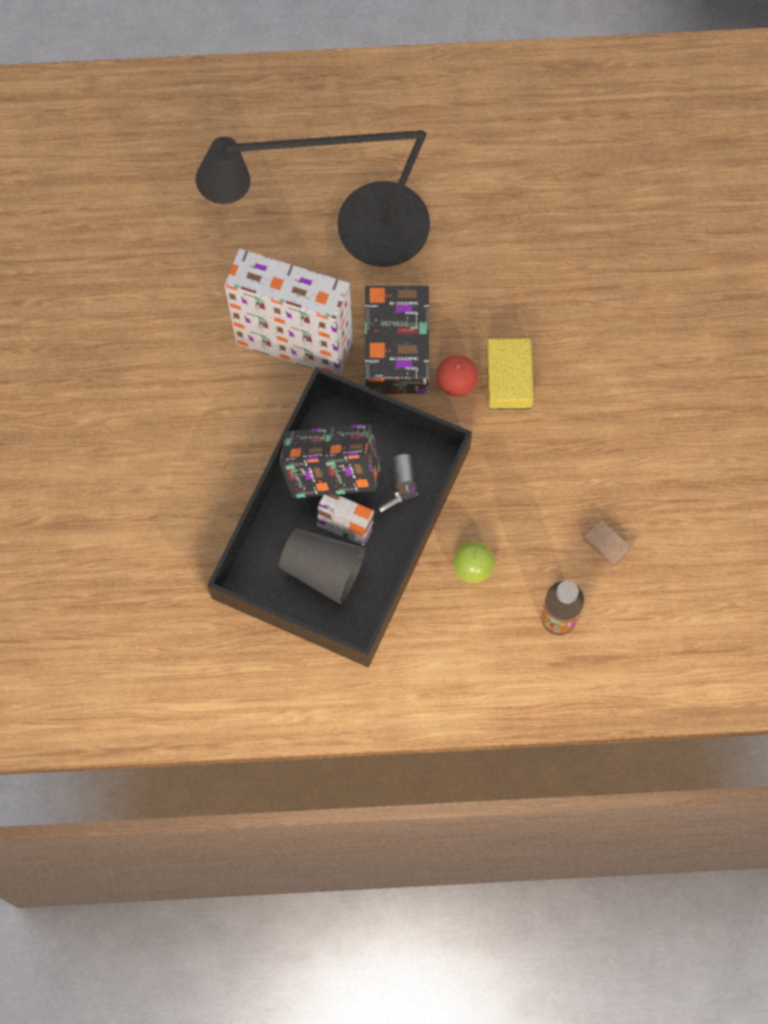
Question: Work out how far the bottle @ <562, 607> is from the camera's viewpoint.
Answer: The bottle @ <562, 607> sits about 8.9 feet away.

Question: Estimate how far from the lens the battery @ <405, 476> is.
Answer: About 9.4 feet from the camera.

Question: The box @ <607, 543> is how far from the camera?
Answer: I'd estimate 9.4 feet.

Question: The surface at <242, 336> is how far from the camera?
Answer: Its depth is about 9.6 feet.

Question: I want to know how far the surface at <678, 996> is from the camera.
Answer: It's roughly 11.0 feet from the lens.

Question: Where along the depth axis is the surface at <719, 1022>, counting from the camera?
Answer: It's about 11.0 feet away.

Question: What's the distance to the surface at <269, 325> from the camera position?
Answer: It's 9.4 feet away.

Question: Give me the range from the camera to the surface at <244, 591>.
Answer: 9.4 feet or so.

